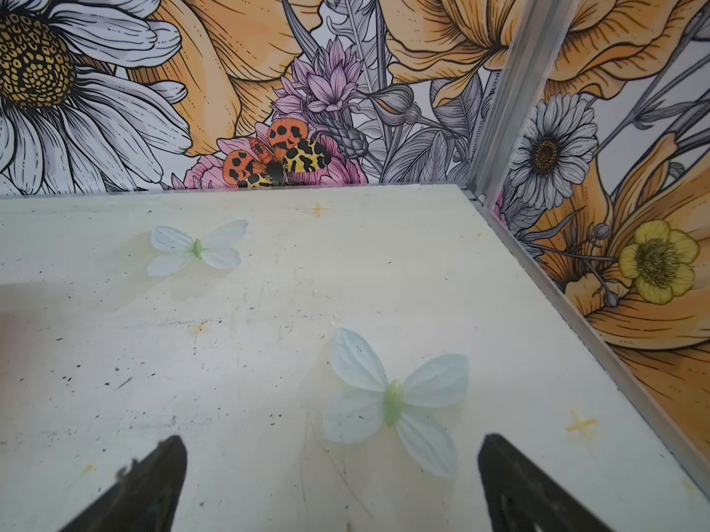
Does the gap between the lens and the spot at (607, 281) exceed 0.25 m? (Y/N)
Y
what depth is the spot at (136, 506) at
A rough figure will do.
roughly 0.06 m
Work out how far the spot at (241, 411) is from the camera's viewpoint. A rough figure will do.
roughly 0.19 m
What's the range from the camera to the spot at (258, 499)? A rough figure will do.
roughly 0.16 m
Which is closer: the spot at (65, 60), the spot at (245, 334)?
the spot at (245, 334)
What's the camera's distance to the spot at (389, 323)? A rough figure will do.
roughly 0.25 m
